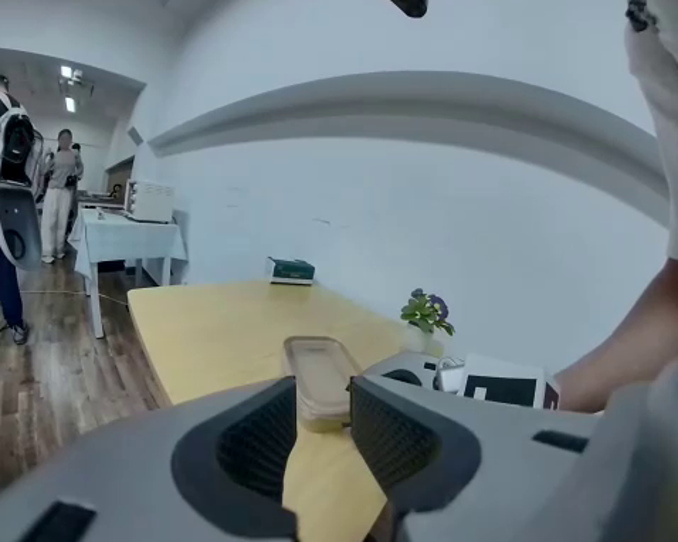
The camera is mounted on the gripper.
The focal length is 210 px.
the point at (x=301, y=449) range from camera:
0.20 m
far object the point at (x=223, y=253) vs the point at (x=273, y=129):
The point at (x=223, y=253)
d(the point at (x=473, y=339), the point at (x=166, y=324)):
0.79 m
